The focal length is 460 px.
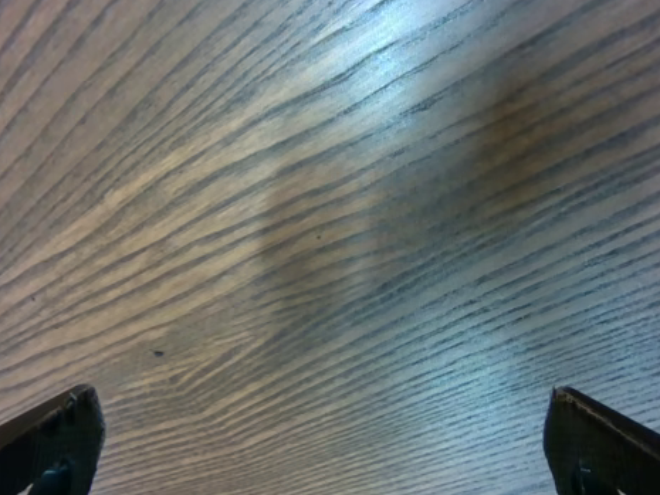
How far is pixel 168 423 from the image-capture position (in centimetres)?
20.0

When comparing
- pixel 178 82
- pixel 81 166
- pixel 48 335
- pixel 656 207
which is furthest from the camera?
pixel 48 335

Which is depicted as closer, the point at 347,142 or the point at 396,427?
the point at 347,142

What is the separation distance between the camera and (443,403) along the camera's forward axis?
16.0 centimetres

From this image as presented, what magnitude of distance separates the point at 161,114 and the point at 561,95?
0.386 feet

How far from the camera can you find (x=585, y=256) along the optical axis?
0.428ft

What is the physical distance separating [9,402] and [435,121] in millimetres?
239

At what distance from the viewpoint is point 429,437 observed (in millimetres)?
167

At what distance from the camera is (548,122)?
0.12 m

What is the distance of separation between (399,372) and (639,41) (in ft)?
0.38

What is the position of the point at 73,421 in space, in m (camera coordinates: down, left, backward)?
(0.032, 0.048, -0.084)

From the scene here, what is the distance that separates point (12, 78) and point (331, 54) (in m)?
0.12

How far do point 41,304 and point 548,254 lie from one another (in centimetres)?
19.6

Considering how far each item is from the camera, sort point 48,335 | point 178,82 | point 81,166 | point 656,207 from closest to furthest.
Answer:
point 656,207 < point 178,82 < point 81,166 < point 48,335

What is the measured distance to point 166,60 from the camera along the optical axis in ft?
0.46

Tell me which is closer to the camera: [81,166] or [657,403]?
[657,403]

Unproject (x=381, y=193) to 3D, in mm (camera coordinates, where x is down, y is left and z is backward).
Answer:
(-16, -15, -139)

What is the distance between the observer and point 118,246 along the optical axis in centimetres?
17.1

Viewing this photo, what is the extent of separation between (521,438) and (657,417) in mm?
41

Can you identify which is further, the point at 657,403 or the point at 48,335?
the point at 48,335

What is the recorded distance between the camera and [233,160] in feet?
0.48

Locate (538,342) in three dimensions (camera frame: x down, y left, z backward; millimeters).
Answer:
(29, -65, -144)

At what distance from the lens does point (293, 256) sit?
154mm
